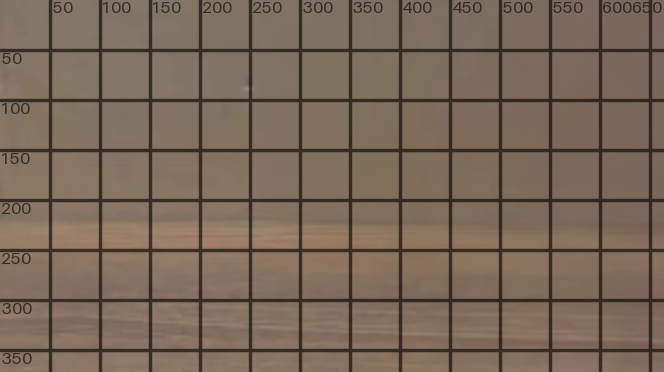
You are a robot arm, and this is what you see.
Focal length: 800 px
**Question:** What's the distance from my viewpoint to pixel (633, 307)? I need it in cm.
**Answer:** 54.4 centimeters.

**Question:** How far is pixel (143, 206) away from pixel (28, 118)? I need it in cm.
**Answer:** 11.3 centimeters.

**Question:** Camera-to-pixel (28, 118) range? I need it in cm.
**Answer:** 58.6 centimeters.

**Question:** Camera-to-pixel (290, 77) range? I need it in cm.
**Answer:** 60.2 centimeters.

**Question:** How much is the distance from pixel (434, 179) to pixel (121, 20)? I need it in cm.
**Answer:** 26.7 centimeters.

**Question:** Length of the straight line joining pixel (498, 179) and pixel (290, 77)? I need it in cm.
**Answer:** 18.1 centimeters.

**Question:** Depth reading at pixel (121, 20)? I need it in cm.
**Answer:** 57.1 centimeters.

